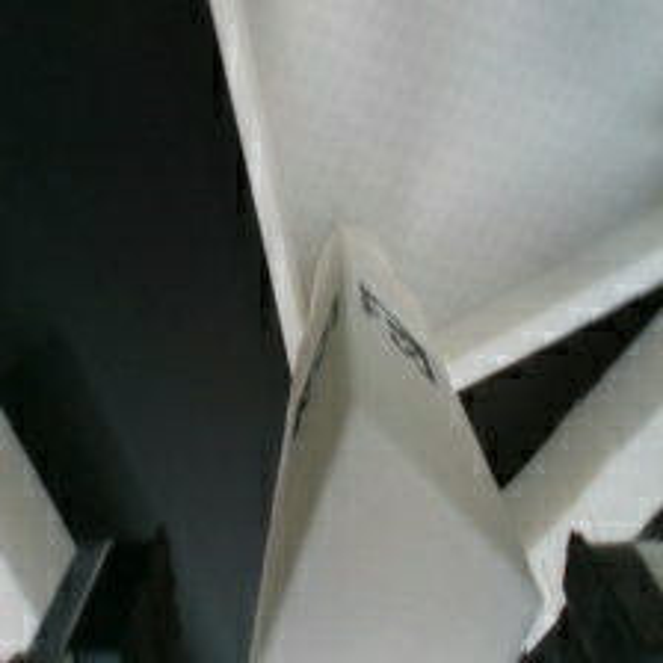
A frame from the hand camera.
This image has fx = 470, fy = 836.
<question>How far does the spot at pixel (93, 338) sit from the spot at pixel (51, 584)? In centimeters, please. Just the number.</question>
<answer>5.9</answer>
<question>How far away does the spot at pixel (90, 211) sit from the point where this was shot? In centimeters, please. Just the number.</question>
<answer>19.0</answer>
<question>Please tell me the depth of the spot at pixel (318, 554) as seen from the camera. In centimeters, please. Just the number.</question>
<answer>6.2</answer>
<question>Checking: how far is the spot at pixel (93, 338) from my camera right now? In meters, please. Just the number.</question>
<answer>0.197</answer>
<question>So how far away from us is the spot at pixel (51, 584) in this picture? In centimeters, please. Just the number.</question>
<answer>19.2</answer>
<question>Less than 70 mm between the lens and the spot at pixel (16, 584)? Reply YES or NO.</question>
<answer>NO</answer>
